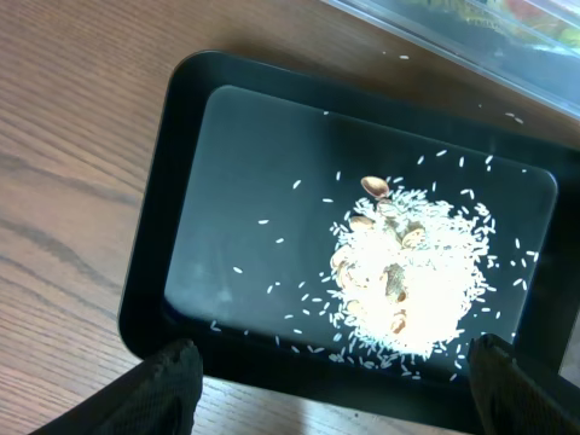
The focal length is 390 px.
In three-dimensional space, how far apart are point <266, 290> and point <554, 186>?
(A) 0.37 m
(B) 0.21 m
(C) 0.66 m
(B) 0.21 m
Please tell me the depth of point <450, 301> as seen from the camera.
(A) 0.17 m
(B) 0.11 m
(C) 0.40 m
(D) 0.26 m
(D) 0.26 m
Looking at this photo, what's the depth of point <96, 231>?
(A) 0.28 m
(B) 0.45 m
(A) 0.28 m
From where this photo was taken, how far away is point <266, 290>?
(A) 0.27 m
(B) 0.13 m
(A) 0.27 m
